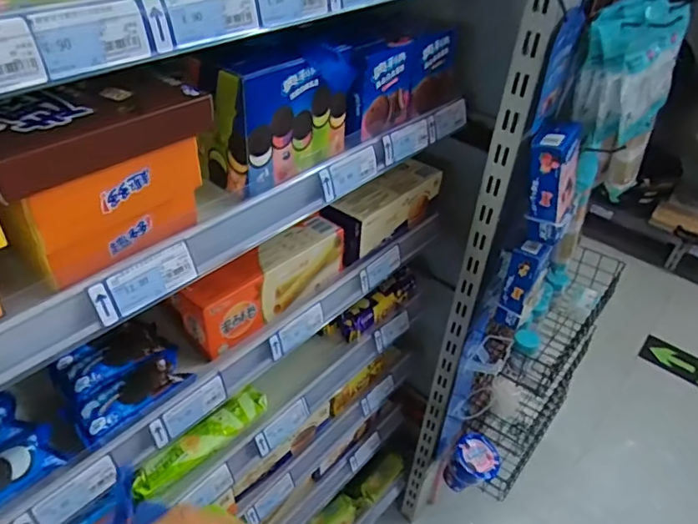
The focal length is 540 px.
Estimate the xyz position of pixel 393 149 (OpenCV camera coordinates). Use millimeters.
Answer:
(56, -141, 677)

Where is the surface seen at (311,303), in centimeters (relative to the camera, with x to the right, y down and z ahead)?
(-5.1, 5.6, 72.8)

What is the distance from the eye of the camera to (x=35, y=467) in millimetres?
498

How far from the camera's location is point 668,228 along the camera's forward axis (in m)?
2.235

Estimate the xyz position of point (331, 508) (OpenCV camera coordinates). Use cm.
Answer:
(-3.8, 55.2, 120.9)

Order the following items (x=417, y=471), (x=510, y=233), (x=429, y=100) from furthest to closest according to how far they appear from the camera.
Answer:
(x=417, y=471) > (x=510, y=233) > (x=429, y=100)

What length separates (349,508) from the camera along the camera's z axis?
1.229 metres

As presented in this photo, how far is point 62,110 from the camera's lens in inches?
14.84

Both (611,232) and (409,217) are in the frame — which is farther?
(611,232)

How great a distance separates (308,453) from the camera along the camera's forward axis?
955mm

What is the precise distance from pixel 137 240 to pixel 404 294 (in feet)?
1.943

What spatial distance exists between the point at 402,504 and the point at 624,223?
1.546 metres

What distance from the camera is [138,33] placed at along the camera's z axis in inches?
13.97

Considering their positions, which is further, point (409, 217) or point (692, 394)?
point (692, 394)

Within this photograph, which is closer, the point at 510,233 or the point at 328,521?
the point at 510,233

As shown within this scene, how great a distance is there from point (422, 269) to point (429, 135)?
1.334 ft

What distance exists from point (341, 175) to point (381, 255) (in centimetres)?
22.5

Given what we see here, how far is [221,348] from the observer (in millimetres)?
648

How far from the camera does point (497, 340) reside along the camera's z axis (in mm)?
1064

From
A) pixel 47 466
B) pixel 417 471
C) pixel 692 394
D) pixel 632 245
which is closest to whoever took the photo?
pixel 47 466

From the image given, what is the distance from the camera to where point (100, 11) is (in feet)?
1.113

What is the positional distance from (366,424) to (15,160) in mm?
969

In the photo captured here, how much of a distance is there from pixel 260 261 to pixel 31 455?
30.8 cm
